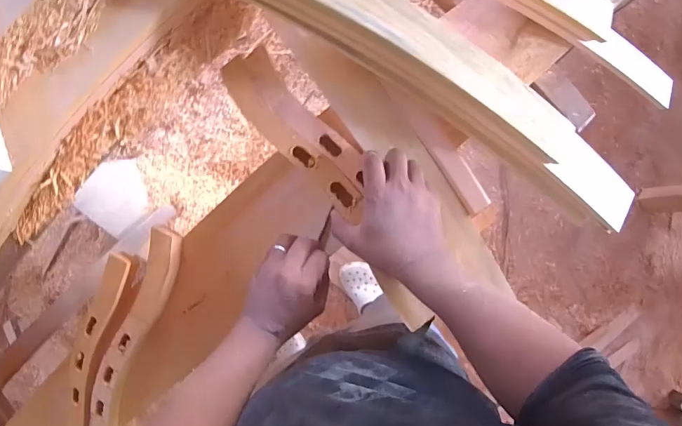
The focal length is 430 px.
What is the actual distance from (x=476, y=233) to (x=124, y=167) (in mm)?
1092

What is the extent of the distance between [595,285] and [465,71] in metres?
1.315

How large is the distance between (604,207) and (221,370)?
53.2cm

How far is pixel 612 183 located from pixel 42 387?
94.4 cm

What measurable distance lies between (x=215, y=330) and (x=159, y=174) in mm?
851

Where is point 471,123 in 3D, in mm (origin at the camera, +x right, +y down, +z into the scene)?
(159, -109, 499)

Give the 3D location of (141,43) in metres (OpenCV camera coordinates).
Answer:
(-0.258, -0.228, 0.495)

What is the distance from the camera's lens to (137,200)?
3.729ft

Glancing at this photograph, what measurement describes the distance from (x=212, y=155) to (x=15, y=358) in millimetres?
839

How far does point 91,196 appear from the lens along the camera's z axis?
1077mm

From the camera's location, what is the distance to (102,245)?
1.348 m

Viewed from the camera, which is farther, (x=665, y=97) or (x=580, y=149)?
(x=665, y=97)

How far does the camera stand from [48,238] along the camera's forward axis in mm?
1427

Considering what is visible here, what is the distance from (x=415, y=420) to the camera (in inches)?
10.68

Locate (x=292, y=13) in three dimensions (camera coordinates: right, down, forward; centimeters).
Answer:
(-5.3, -23.0, 45.5)

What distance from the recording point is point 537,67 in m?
0.553

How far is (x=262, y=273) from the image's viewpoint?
49.2cm

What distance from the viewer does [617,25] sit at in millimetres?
1309

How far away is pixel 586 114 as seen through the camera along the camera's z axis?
1.842 feet
